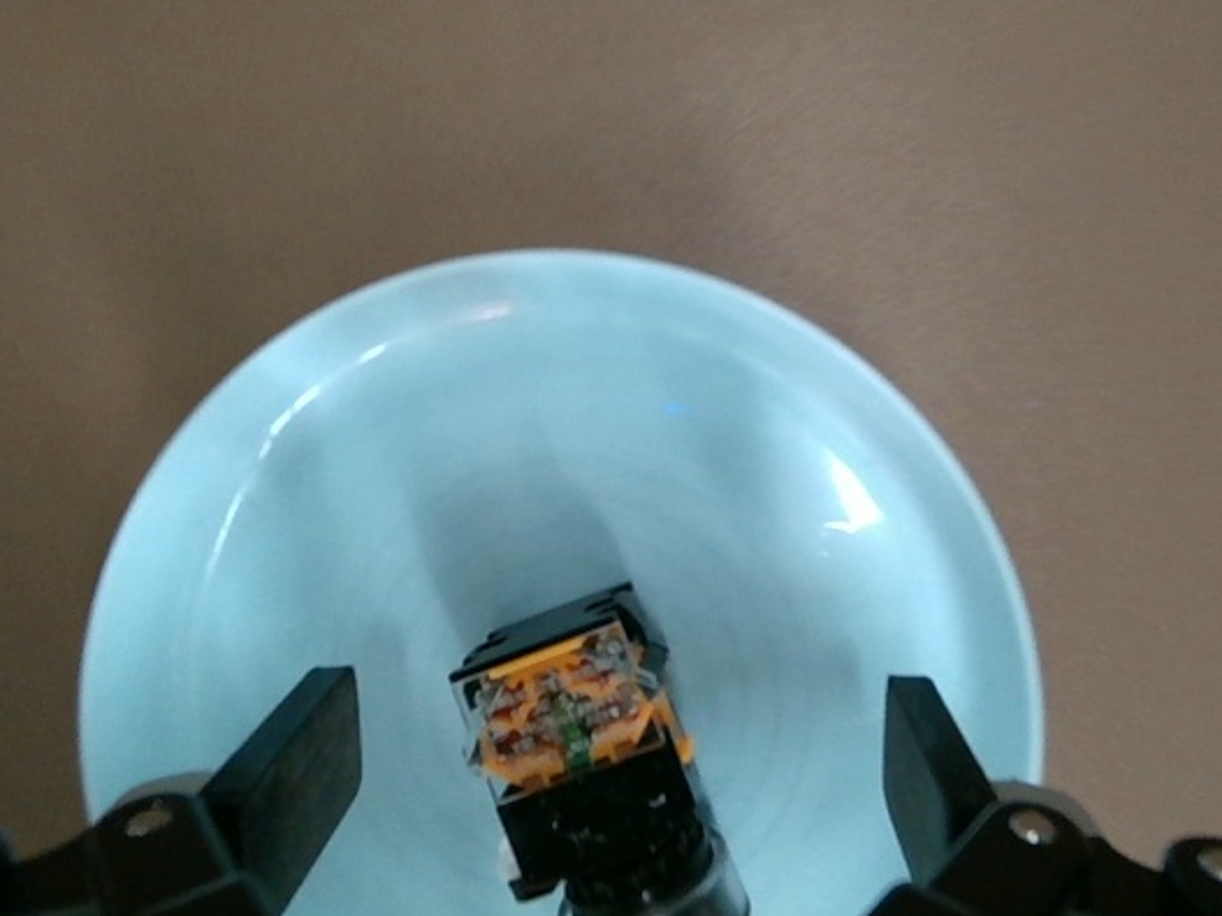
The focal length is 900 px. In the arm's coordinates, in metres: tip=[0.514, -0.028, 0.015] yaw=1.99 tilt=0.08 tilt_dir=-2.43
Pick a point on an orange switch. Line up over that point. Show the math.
Orange switch: at (580, 738)
Spot straight below the gripper: (630, 696)
Offset right in the picture ≈ -0.008 m
Offset up in the picture ≈ -0.003 m
Picture right, in the arm's axes = (cos(yaw), sin(yaw)) = (cos(1.99), sin(1.99)) = (-0.407, 0.913)
Picture up, in the arm's axes = (-sin(yaw), cos(yaw)) = (-0.913, -0.407)
Move = offset right · picture right + offset up · picture up = -0.008 · (-0.407, 0.913) + (-0.003) · (-0.913, -0.407) = (0.006, -0.006) m
New position = tip + move = (0.514, -0.028) + (0.006, -0.006) = (0.520, -0.034) m
Distance to move = √(0.006² + (-0.006)²) = 0.008 m
Lined up already (within 0.02 m)? 0.008 < 0.02, so yes
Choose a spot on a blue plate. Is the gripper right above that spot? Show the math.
Blue plate: at (406, 483)
Spot straight below the gripper: (630, 696)
Offset right in the picture ≈ -0.047 m
Offset up in the picture ≈ 0.036 m
Picture right, in the arm's axes = (cos(yaw), sin(yaw)) = (cos(1.99), sin(1.99)) = (-0.407, 0.913)
Picture up, in the arm's axes = (-sin(yaw), cos(yaw)) = (-0.913, -0.407)
Move = offset right · picture right + offset up · picture up = -0.047 · (-0.407, 0.913) + 0.036 · (-0.913, -0.407) = (-0.014, -0.058) m
New position = tip + move = (0.514, -0.028) + (-0.014, -0.058) = (0.500, -0.086) m
Distance to move = √((-0.014)² + (-0.058)²) = 0.060 m
Lined up (within 0.02 m)? 0.060 ≥ 0.02, so no
